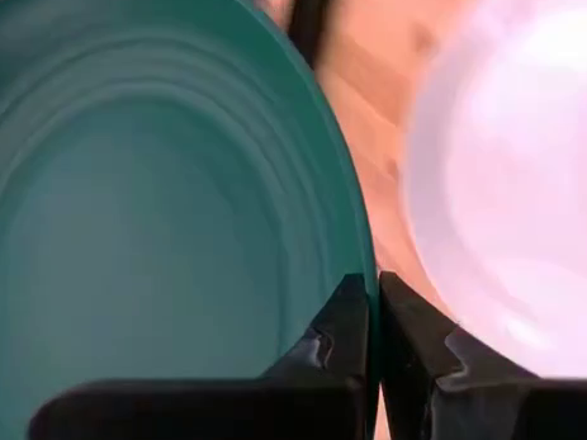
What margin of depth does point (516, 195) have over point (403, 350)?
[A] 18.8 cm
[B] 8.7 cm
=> A
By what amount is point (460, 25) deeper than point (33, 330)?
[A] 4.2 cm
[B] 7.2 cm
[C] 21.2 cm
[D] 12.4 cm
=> B
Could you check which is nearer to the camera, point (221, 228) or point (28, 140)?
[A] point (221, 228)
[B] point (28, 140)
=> A
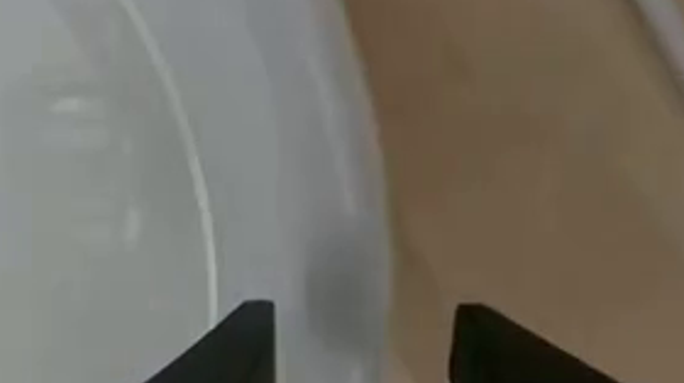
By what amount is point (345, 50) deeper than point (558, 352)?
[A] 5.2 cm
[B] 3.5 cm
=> A
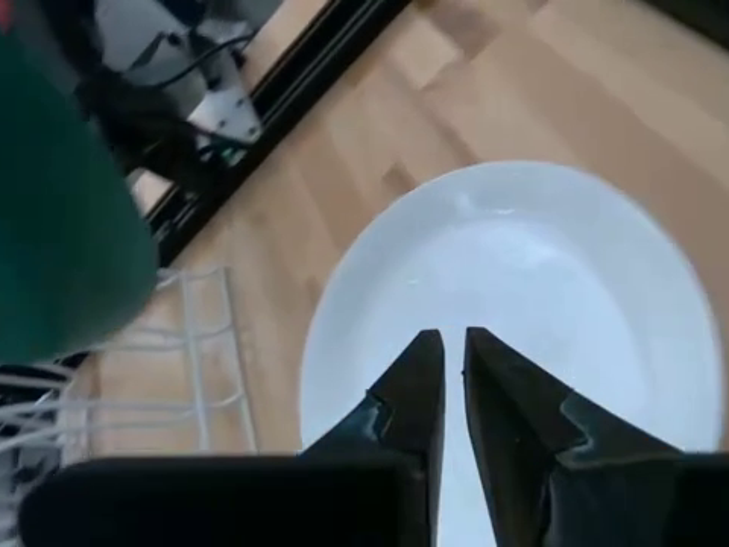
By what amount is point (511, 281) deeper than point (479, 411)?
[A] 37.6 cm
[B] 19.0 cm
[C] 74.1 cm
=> B
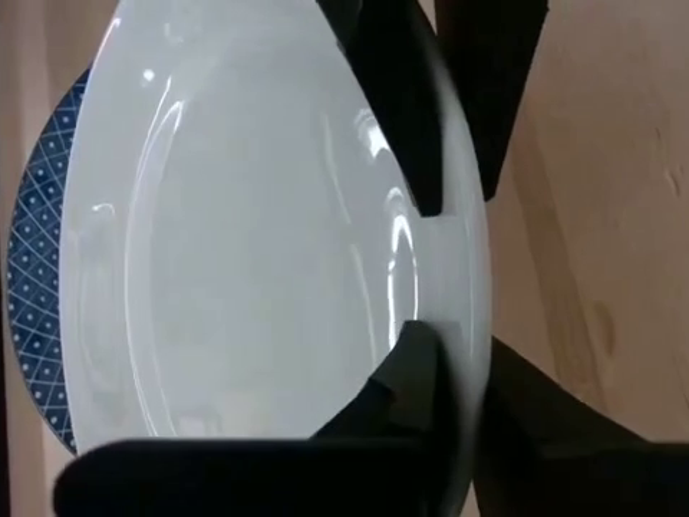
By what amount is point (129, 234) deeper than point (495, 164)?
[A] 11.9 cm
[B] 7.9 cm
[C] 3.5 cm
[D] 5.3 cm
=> A
